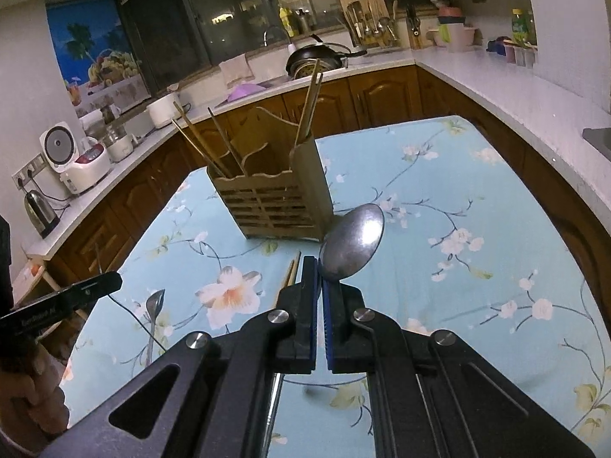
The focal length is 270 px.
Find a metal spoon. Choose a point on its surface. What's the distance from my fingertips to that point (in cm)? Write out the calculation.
Where the fingertips would meet: pixel (318, 268), depth ≈ 12.9 cm
Metal spoon: pixel (351, 242), depth ≈ 10.7 cm
Forward = object depth − fingertip depth = 10.7 − 12.9 = -2.2 cm
Right of the fingertips ≈ 1.4 cm
Down from the fingertips ≈ -1.7 cm
Total distance = √(forward² + right² + down²) = √((-2.2)² + 1.4² + (-1.7)²) = 3.1 cm
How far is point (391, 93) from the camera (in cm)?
122.8
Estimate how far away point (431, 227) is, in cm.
31.8
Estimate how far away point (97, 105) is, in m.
1.392
